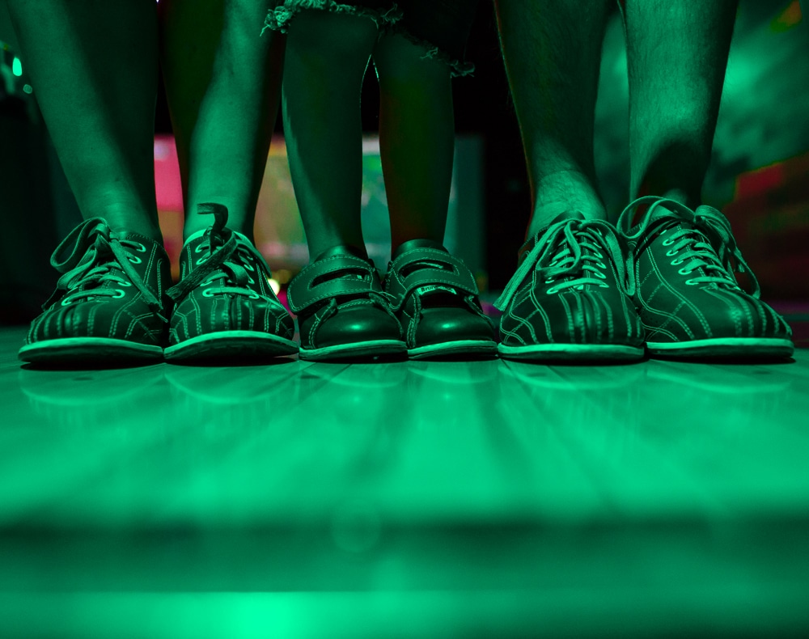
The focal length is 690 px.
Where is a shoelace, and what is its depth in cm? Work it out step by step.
Location: (694, 241)
Edges: (629, 204), (757, 280)
Span in pixels = √((757 − 629)² + (280 − 204)²) = 149 px
Physical span ≈ 12.7 cm
Distance from the camera = focal length × physical span / span in pixels = 690 × 12.7 / 149 = 58.8 cm
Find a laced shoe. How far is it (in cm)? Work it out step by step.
Location: (697, 286)
Edges: (633, 202), (752, 356)
Span in pixels = √((752 − 633)² + (356 − 202)²) = 195 px
Physical span ≈ 15.9 cm
Distance from the camera = focal length × physical span / span in pixels = 690 × 15.9 / 195 = 56.3 cm
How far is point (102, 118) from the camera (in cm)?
64.7
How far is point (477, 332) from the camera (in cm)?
57.2
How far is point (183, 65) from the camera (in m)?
0.692
